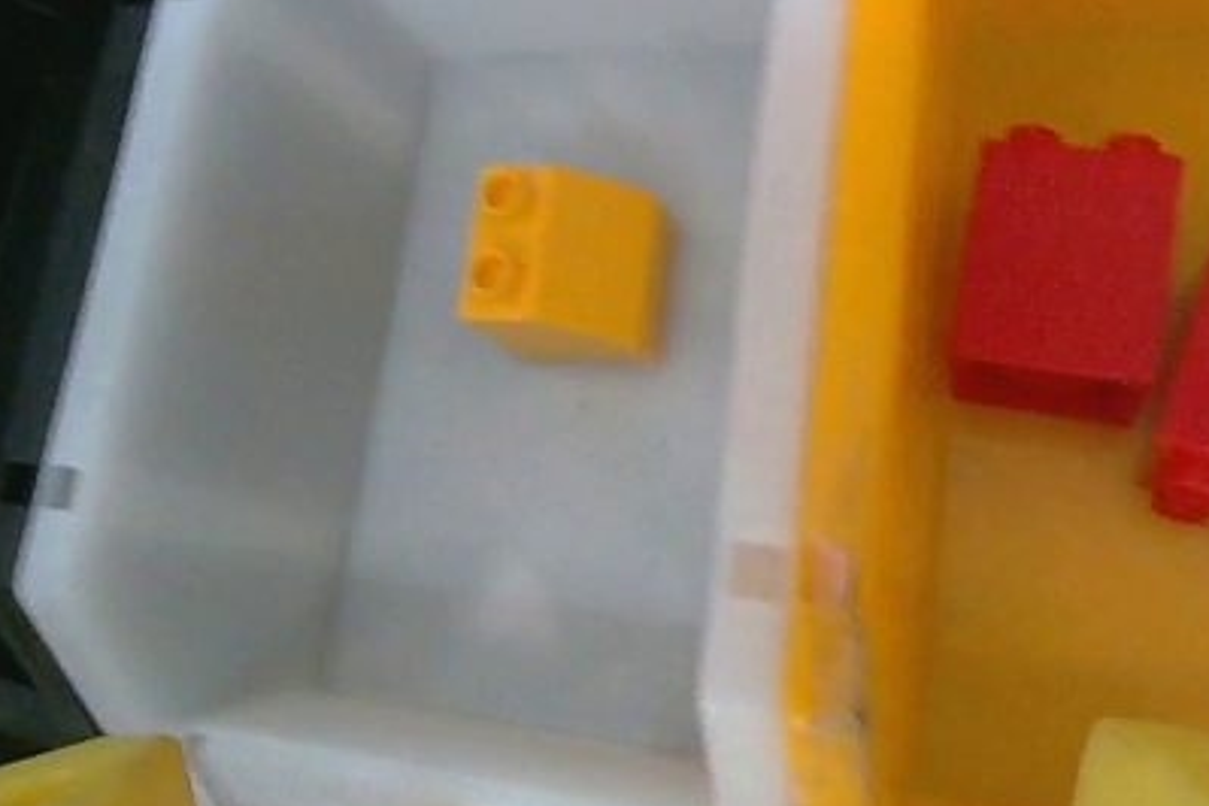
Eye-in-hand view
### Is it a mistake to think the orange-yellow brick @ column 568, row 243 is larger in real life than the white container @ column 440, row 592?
yes

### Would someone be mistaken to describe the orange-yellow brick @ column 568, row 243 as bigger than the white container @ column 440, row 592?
yes

